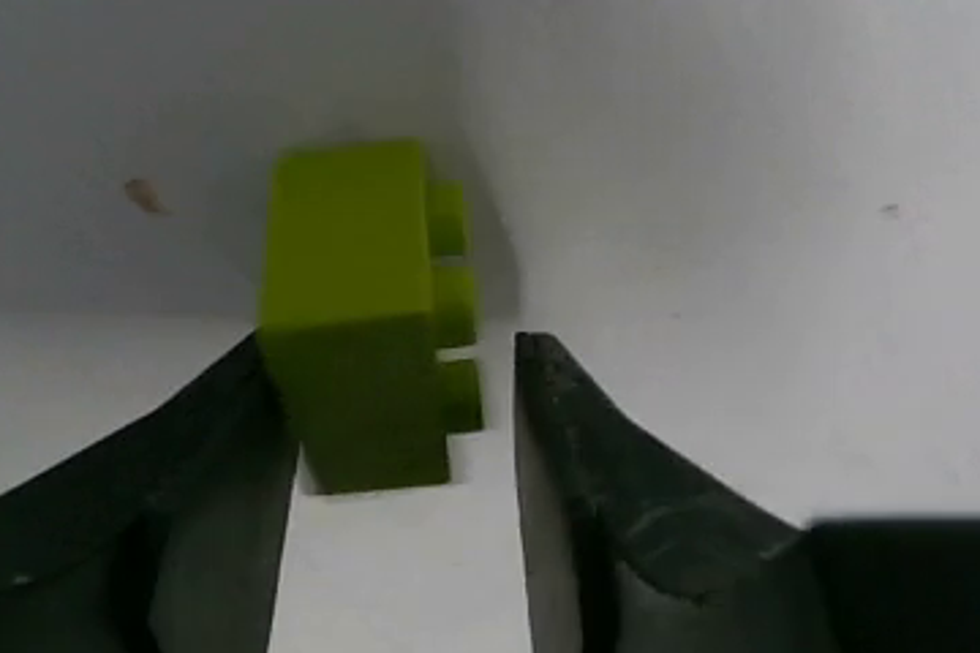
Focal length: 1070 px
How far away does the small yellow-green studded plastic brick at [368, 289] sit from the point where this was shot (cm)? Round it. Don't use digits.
Twelve centimetres.
